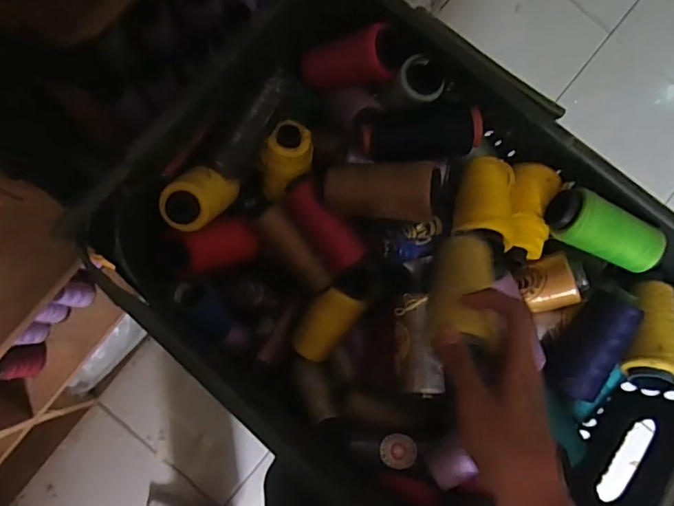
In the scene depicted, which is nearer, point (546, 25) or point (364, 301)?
point (364, 301)

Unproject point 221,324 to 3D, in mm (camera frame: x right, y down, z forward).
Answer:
(-136, 85, 602)

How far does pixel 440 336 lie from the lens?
0.362 meters

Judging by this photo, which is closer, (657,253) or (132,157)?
(132,157)

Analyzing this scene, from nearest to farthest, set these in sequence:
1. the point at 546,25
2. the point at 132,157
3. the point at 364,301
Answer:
the point at 132,157 → the point at 364,301 → the point at 546,25

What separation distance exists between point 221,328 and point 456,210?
0.989ft

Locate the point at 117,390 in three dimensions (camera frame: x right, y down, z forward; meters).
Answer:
(-0.497, 0.312, 1.157)

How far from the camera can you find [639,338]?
0.496m

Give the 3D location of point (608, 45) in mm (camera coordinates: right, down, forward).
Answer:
(763, -583, 1438)

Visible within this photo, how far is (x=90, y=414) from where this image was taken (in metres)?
1.143

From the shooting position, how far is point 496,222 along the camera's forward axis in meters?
0.475

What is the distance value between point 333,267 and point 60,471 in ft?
3.226

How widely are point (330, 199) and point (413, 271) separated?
0.430ft

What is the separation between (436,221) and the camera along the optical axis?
521 millimetres

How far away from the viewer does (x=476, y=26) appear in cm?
138.2

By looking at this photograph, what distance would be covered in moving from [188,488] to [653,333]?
1.027 meters

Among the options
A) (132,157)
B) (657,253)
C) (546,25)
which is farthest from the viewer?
(546,25)

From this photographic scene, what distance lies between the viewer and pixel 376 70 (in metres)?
0.493

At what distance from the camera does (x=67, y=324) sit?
852mm

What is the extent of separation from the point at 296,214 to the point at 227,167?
84 mm

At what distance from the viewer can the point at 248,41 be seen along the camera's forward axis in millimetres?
451

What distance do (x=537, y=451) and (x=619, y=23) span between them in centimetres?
149.2

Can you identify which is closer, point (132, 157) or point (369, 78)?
point (132, 157)
